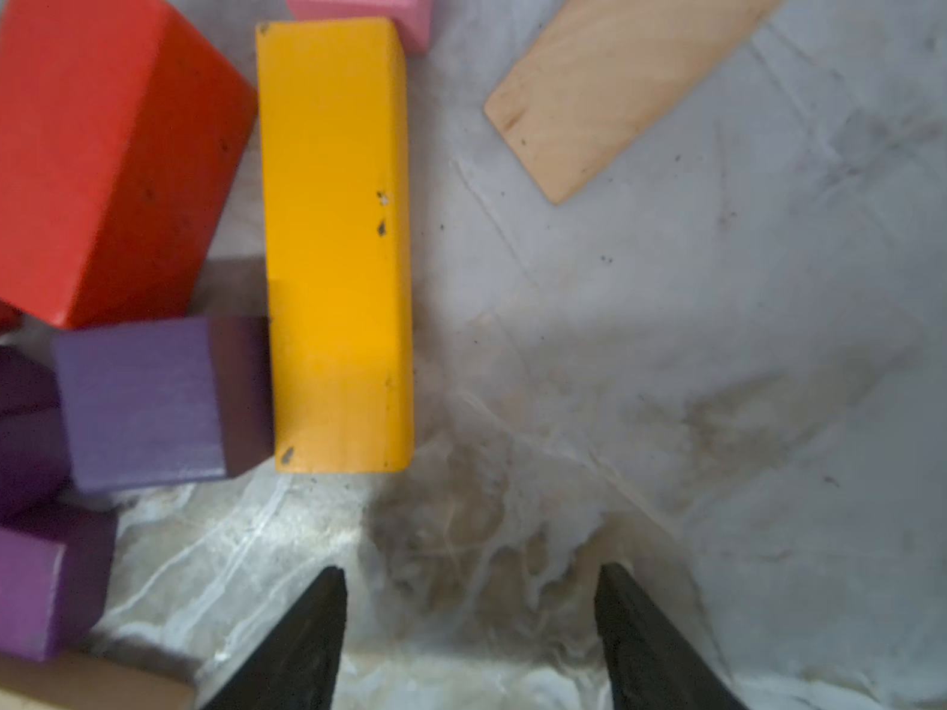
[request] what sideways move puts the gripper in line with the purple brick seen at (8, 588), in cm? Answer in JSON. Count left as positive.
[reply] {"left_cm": 11.0}
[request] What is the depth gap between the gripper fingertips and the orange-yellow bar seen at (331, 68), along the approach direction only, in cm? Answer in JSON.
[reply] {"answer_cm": 3.6}
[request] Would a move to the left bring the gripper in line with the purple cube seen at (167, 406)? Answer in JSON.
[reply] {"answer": true}
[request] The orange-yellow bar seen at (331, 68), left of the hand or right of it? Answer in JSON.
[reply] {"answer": "left"}
